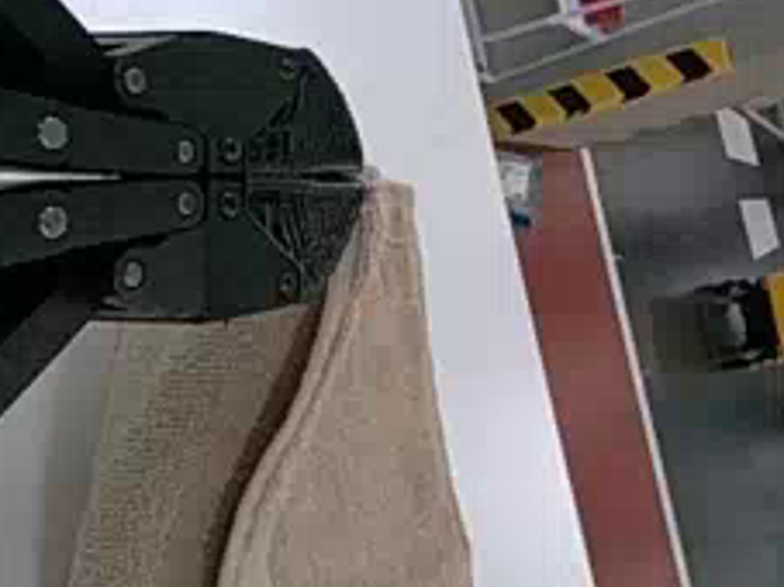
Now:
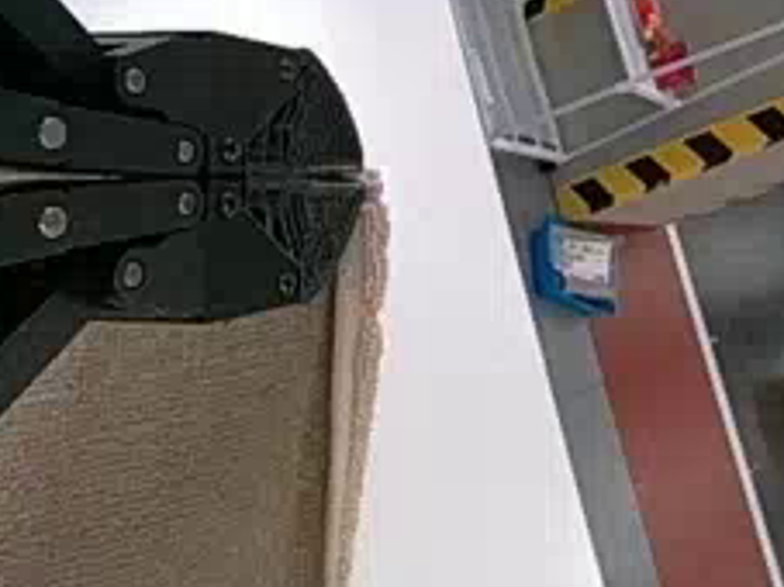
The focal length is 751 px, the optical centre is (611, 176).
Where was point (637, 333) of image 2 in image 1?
[549, 248]
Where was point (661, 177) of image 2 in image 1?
[581, 106]
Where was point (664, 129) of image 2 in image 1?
[588, 60]
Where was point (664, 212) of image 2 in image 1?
[581, 137]
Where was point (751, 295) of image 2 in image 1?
[655, 218]
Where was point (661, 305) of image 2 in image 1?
[571, 224]
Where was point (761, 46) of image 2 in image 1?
out of view
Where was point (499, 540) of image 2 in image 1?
[492, 386]
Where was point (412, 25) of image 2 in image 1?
[431, 3]
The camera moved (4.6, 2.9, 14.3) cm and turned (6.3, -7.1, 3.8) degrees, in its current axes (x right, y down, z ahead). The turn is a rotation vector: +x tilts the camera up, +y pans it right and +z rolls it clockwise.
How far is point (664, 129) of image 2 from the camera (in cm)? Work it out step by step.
In image 1: (588, 60)
Lens distortion: small
Without the rotation = (588, 60) rotated by (-6.3, 7.1, -3.8) degrees = (676, 142)
Shift in y = 142 − 129 = 13 px
Pixels from centre = 142 − 176 = -34 px
Depth = (focal length × move down − pixels from centre × move ahead) / shift = (751 × 2.9 − (-34) × 14.3) / 13 = (2177.9 − (-486.2)) / 13 = 2664.1 / 13 = 204.9 cm
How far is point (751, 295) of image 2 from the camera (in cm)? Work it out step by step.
In image 1: (655, 218)
Lens distortion: small
Without the rotation = (655, 218) rotated by (-6.3, 7.1, -3.8) degrees = (756, 297)
Shift in x = 756 − 751 = 5 px, too small to triangulate
Estimated depth ≈ 379.1 cm
